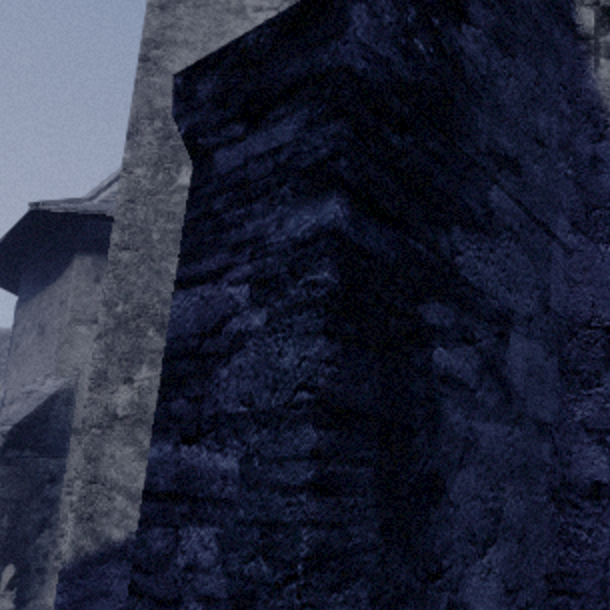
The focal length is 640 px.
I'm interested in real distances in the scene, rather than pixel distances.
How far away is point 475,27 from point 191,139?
39.4 inches

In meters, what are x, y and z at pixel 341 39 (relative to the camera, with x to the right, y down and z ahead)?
(0.10, -0.64, 1.65)

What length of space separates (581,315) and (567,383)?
0.30 m

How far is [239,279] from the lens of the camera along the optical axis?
5.77 ft

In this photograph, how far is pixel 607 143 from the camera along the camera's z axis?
2693 millimetres

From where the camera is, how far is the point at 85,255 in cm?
1001

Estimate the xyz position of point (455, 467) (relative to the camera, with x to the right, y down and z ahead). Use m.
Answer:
(0.44, 0.48, 1.81)

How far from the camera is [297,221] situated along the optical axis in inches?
65.0

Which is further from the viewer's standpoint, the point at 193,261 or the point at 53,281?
the point at 53,281

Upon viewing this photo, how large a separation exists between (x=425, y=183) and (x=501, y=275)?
0.48 m

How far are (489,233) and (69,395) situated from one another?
8.27m

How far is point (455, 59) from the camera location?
6.68ft

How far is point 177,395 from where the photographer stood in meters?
1.81

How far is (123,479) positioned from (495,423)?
11.6 ft

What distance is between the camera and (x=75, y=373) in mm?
9522

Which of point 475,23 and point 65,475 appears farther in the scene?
point 65,475

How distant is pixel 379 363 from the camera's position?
5.27 feet

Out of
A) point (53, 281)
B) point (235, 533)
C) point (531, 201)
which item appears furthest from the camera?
point (53, 281)

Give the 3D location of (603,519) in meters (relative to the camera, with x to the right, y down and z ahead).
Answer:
(1.15, 0.83, 2.25)

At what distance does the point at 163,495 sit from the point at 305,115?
3.46 feet

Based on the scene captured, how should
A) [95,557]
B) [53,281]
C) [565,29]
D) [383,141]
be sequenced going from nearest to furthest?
[383,141] < [565,29] < [95,557] < [53,281]

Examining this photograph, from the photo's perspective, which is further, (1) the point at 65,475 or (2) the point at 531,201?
(1) the point at 65,475

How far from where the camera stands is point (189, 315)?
1882 mm
